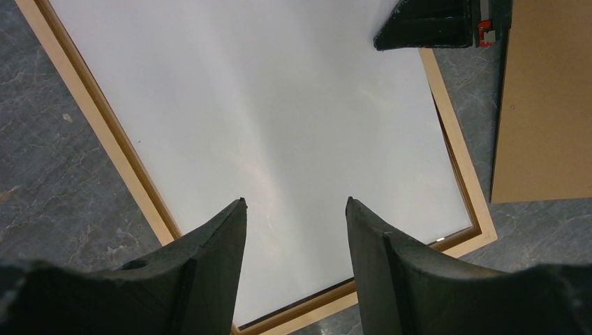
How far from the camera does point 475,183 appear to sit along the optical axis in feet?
1.08

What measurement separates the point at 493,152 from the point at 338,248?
206 mm

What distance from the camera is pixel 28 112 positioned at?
0.998 ft

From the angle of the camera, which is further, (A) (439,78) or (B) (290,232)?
(B) (290,232)

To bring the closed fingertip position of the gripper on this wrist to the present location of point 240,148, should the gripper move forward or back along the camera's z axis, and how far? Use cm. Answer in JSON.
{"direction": "forward", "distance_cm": 17.3}

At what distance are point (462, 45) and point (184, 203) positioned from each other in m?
0.30

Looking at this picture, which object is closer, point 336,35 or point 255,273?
point 336,35

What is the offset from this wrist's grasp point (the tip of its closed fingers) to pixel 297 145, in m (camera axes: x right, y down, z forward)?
(-0.002, -0.043, 0.175)

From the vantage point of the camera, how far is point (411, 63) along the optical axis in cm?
31.5

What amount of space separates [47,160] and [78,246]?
0.10 meters

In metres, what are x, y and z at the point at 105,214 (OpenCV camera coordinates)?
(-0.214, 0.050, 0.328)

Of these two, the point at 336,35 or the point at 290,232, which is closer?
the point at 336,35

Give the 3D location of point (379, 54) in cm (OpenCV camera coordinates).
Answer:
(8.1, -11.8, 31.2)

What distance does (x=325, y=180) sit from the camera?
1.093 feet

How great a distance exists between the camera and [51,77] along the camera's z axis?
0.30m

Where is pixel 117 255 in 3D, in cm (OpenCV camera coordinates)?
(-20.6, 9.8, 33.7)

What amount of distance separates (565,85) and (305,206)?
31.0 centimetres

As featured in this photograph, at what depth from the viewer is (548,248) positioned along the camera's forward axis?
1.196 ft

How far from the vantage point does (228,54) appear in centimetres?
30.4

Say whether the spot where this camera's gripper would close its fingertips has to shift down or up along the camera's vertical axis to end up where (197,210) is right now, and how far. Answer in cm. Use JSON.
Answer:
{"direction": "down", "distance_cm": 2.7}

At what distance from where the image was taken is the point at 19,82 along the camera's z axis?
11.76 inches

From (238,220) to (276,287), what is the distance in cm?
25.3

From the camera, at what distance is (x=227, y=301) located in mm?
108

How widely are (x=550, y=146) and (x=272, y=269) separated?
1.126 feet

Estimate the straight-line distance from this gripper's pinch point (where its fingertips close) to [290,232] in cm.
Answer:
20.0
